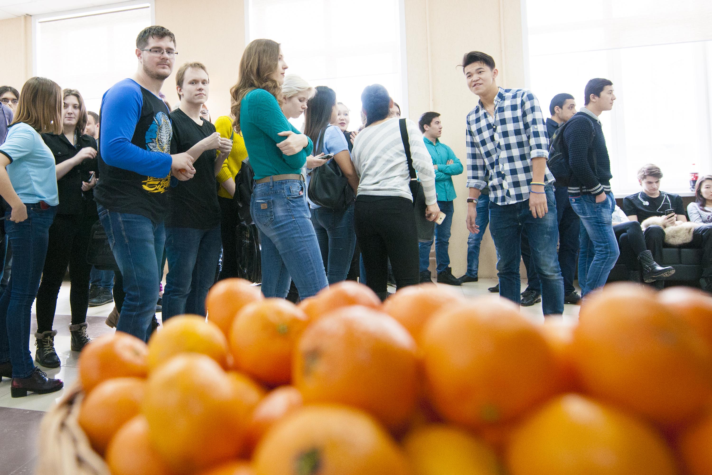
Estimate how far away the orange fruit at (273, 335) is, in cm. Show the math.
Edge pixels: (279, 298), (254, 377)
True size ≈ 9.1 cm
Size in the image = sqrt((279 - 254)^2 + (377 - 298)^2) = 83 px
Focal length ≈ 460 px
Depth = focal length * true size / size in the image = 460 * 9.1 / 83 = 50.4 cm
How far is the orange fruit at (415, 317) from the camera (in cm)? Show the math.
Edge pixels: (460, 295), (415, 341)
True size ≈ 7.2 cm
Size in the image = sqrt((460 - 415)^2 + (341 - 295)^2) = 64 px
Depth = focal length * true size / size in the image = 460 * 7.2 / 64 = 51.8 cm
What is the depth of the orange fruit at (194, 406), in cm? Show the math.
Edge pixels: (196, 353), (196, 473)
True size ≈ 10.1 cm
Size in the image = 473 - 353 = 120 px
Depth = focal length * true size / size in the image = 460 * 10.1 / 120 = 38.7 cm
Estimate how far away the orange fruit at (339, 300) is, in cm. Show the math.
Edge pixels: (298, 306), (374, 292)
True size ≈ 9.2 cm
Size in the image = sqrt((374 - 298)^2 + (306 - 292)^2) = 77 px
Depth = focal length * true size / size in the image = 460 * 9.2 / 77 = 55.0 cm
